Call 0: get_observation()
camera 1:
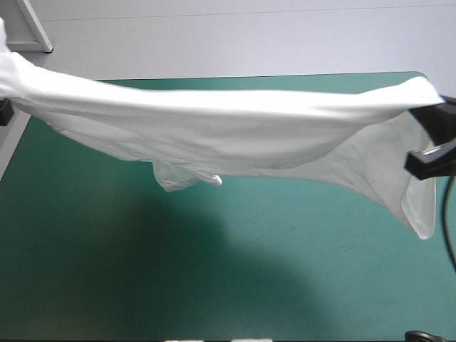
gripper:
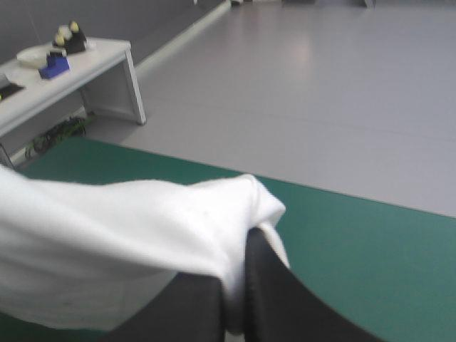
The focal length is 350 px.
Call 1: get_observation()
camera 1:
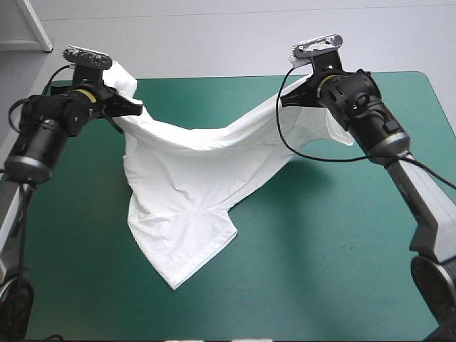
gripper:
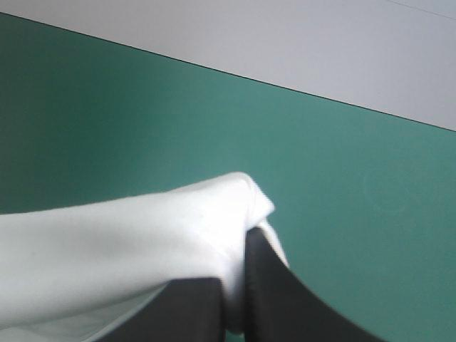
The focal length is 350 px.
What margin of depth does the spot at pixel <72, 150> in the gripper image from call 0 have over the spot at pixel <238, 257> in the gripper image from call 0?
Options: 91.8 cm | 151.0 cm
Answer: 91.8 cm
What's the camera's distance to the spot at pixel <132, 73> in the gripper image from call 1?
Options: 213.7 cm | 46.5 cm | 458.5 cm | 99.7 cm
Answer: 46.5 cm
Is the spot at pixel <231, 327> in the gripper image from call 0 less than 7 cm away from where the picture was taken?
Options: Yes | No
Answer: No
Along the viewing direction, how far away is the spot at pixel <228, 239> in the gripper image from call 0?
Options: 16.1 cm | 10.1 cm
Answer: 10.1 cm
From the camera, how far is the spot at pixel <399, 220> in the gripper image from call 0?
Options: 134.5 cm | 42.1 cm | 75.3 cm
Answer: 75.3 cm
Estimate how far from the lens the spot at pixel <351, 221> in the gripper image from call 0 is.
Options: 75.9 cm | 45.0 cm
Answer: 75.9 cm
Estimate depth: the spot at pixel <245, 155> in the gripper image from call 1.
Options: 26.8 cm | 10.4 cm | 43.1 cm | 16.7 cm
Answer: 43.1 cm
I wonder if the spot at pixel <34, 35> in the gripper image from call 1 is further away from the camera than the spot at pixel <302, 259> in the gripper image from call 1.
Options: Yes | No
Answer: Yes
